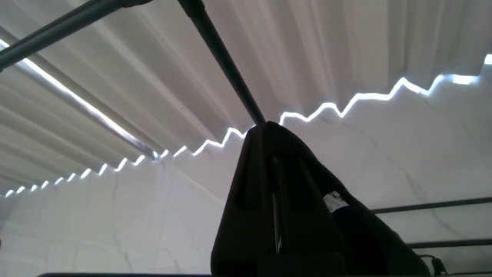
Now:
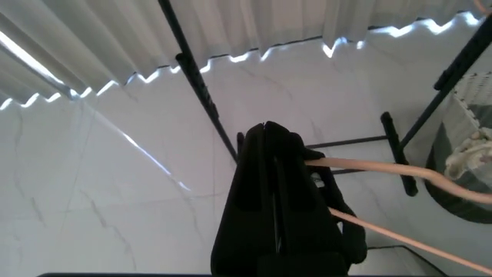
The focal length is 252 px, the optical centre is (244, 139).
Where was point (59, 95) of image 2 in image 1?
[143, 157]
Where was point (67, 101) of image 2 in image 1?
[150, 162]
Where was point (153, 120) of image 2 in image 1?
[227, 177]
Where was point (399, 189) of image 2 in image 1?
out of view
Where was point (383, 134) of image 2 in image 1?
out of view
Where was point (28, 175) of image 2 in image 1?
[121, 233]
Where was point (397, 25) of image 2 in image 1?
out of view
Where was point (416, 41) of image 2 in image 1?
out of view
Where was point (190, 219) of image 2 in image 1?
out of view
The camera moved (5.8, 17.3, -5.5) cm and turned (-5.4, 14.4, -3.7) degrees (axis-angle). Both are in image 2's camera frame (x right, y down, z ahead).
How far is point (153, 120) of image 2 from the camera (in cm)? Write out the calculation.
Same point in image 1: (227, 177)
Lens distortion: small
Corrected for the turn = (227, 177) rotated by (5.4, -14.4, 3.7) degrees = (160, 151)
Disparity in y = 151 − 120 = 31 px
Pixels from centre = 151 − 139 = 12 px
Depth = (focal length × move down − pixels from centre × move ahead) / disparity = (252 × 17.3 − 12 × (-5.5)) / 31 = (4359.6 − (-66)) / 31 = 4425.6 / 31 = 142.8 cm
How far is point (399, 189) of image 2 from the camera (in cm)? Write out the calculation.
Same point in image 1: out of view, so can't triangulate
Depth ≈ 107.1 cm
